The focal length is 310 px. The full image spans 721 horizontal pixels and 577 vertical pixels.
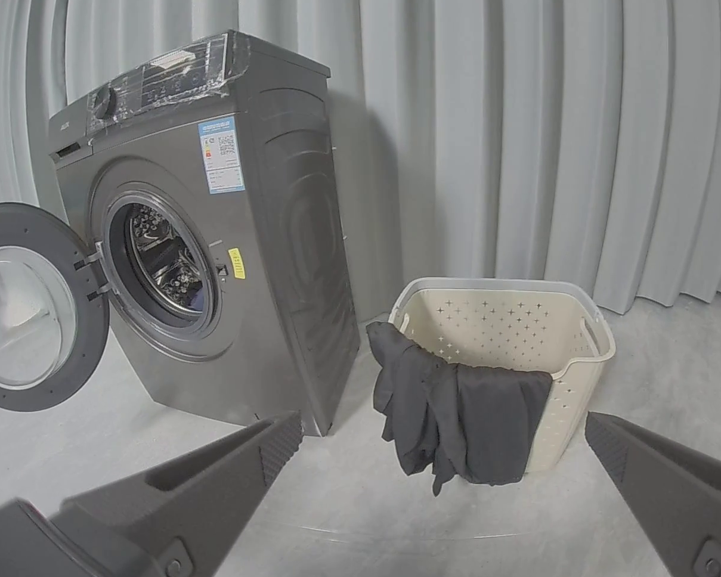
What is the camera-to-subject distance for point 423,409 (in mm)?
453

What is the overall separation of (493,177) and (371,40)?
1.796ft

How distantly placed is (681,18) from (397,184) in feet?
3.51

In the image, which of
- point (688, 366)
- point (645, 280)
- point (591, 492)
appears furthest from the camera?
point (645, 280)

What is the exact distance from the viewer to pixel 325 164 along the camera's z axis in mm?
730

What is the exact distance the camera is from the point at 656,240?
31.16 inches

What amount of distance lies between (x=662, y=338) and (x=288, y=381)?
1.19 meters

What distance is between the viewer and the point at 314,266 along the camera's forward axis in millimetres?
695

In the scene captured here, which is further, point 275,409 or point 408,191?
point 408,191

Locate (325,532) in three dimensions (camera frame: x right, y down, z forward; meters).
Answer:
(-0.094, 0.488, 0.548)

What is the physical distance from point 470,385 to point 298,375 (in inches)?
13.96

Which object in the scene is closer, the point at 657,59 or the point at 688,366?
the point at 657,59

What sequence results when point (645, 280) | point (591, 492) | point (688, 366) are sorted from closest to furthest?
point (591, 492), point (688, 366), point (645, 280)

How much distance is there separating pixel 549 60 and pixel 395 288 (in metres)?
0.87

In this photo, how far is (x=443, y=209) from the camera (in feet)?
3.12

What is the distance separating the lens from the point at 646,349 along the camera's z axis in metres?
0.74

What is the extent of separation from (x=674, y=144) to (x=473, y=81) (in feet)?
2.37

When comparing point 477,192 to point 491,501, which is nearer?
point 491,501

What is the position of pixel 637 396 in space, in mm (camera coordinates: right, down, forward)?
(737, 325, 615)

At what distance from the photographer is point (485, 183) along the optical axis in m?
0.82

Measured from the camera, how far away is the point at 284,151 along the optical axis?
1.785ft

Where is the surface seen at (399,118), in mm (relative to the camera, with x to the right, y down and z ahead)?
(93, -468, 775)

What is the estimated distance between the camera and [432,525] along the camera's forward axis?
521mm
